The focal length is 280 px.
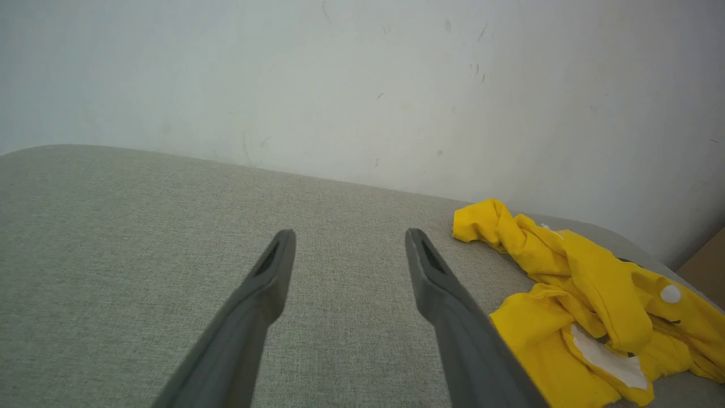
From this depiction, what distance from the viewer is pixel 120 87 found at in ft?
1.556

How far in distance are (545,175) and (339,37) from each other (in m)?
0.542

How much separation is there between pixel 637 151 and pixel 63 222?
999mm

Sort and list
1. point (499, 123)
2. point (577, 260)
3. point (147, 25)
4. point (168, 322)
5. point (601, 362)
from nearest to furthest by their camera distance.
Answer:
point (168, 322) < point (601, 362) < point (577, 260) < point (147, 25) < point (499, 123)

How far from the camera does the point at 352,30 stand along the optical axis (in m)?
0.462

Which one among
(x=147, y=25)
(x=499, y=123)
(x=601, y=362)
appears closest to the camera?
(x=601, y=362)

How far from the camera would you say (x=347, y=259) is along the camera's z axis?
27.1cm

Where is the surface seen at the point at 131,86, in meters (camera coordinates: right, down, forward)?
(-0.399, -0.192, 0.476)

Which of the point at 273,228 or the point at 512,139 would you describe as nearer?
the point at 273,228

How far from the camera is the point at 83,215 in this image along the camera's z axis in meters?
0.252

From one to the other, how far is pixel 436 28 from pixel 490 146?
0.262 meters

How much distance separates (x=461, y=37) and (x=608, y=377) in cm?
49.8

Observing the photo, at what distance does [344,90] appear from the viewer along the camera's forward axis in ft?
1.673

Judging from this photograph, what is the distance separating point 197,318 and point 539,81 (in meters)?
0.645

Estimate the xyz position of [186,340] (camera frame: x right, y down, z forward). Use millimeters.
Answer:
(-112, 93, 177)

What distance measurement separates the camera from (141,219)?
10.37 inches

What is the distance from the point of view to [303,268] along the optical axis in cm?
24.8

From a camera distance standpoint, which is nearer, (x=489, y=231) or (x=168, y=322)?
(x=168, y=322)

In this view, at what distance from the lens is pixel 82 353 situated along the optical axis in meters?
0.158

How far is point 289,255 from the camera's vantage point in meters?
0.094

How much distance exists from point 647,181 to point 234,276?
94.6cm

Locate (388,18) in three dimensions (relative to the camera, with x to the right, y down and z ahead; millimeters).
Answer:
(47, -293, 457)
